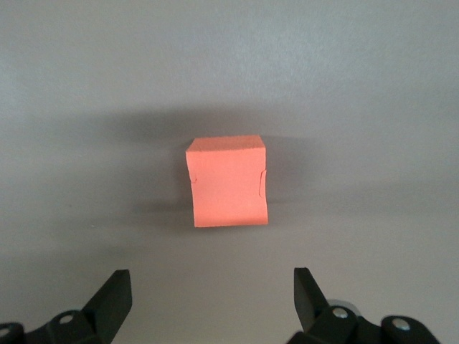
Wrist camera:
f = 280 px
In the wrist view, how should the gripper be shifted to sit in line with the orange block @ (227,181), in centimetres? right: 0.9, up: 4.7
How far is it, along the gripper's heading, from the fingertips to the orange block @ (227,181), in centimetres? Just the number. 5.9
